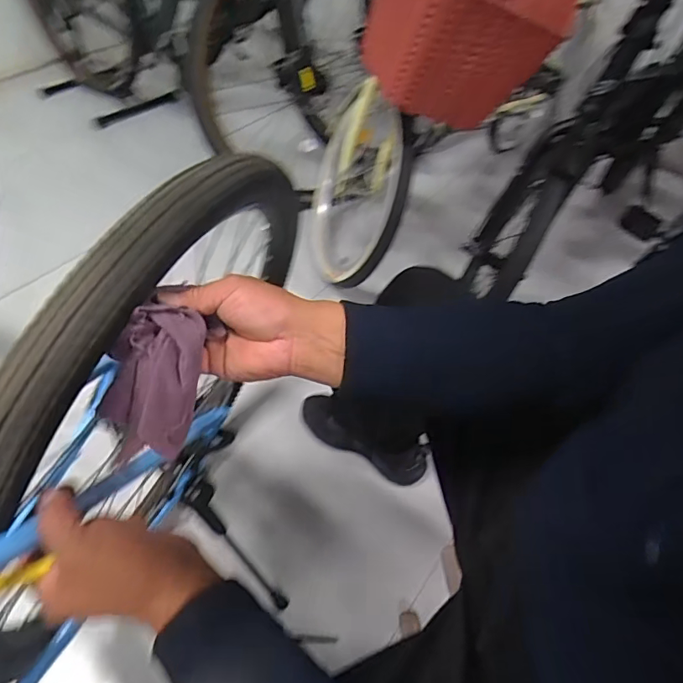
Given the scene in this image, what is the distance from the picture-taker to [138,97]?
1888 mm

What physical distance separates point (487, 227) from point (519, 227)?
7.9 cm

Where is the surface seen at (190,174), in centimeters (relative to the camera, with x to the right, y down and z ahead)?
(-13.3, -14.8, 44.1)

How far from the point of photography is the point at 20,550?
1.088ft

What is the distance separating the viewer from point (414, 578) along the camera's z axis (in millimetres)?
861

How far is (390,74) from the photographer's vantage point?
122.1 centimetres

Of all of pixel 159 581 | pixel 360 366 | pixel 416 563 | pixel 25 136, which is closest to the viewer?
pixel 159 581

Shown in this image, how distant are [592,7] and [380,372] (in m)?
1.567

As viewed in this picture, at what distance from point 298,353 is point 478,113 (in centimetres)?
79.9

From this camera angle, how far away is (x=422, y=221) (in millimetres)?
1473

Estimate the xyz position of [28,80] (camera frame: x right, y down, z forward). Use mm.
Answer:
(-1154, -962, 1836)

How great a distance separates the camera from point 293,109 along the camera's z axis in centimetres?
141.2

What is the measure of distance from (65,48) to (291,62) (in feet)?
3.614

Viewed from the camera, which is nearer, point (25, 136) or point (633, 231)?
point (633, 231)

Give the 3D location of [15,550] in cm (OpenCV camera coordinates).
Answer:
(-21.4, 13.7, 32.8)

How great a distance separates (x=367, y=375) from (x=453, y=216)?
1.187 metres

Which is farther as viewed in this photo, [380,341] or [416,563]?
[416,563]

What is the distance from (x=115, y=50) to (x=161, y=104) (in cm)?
26.4

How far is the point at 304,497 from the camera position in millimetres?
962

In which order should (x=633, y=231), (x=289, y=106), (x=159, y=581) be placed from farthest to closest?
(x=289, y=106)
(x=633, y=231)
(x=159, y=581)

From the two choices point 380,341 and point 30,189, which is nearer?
point 380,341

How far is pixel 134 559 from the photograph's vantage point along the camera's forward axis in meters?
0.329

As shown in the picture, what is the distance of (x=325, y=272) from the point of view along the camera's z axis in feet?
4.121
